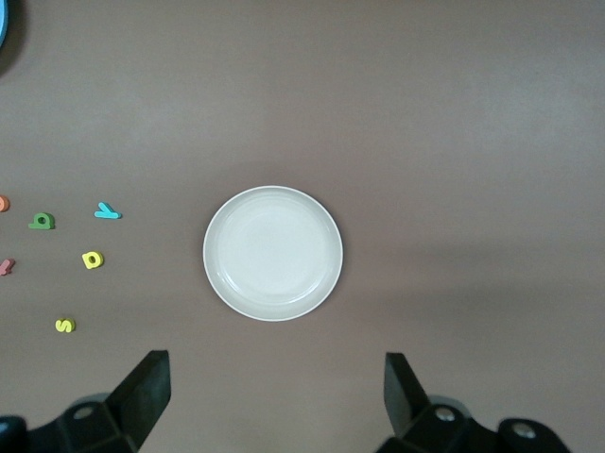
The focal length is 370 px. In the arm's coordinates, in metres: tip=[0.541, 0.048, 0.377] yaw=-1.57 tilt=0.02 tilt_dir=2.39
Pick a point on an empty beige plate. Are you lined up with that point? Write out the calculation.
Empty beige plate: pixel (272, 253)
Going straight down, the gripper lands at: (299, 234)
Offset right in the picture ~ -0.039 m
Offset up in the picture ~ -0.028 m
Picture right, in the arm's axes = (cos(yaw), sin(yaw)) = (cos(-1.57), sin(-1.57)) = (0.001, -1.000)
Picture up, in the arm's axes = (-sin(yaw), cos(yaw)) = (1.000, 0.001)
Move = offset right * picture right + offset up * picture up = -0.039 * (0.001, -1.000) + (-0.028) * (1.000, 0.001) = (-0.028, 0.039) m
Goal = tip + move = (0.541, 0.048) + (-0.028, 0.039) = (0.513, 0.087) m
Distance to move = sqrt((-0.028)**2 + 0.039**2) = 0.048 m
Lined up (within 0.02 m)? 0.048 >= 0.02, so no
